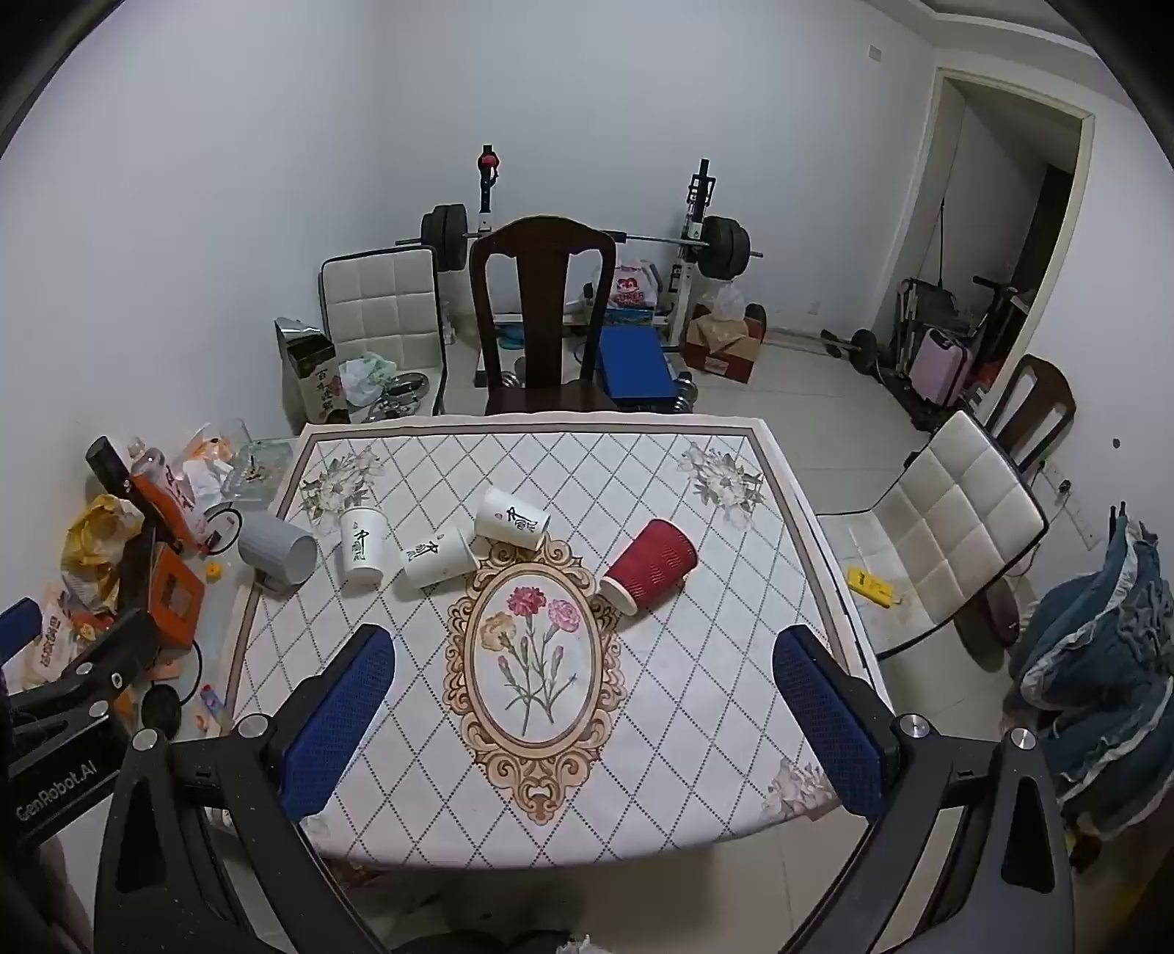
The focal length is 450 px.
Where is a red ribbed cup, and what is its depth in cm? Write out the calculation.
Location: (649, 565)
Edge pixels: (616, 609), (683, 533)
Apparent size = sqrt((683 - 616)**2 + (609 - 533)**2) = 101 px
Actual size ~ 12.8 cm
Distance from the camera = focal length * actual size / apparent size = 450 * 12.8 / 101 = 57.0 cm
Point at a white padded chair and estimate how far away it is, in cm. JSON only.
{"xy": [946, 528], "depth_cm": 86.6}
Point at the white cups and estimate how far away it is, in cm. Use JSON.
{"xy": [363, 547], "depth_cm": 54.3}
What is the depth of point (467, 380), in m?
2.077
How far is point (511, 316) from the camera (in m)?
2.356
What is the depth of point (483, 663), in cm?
51.6
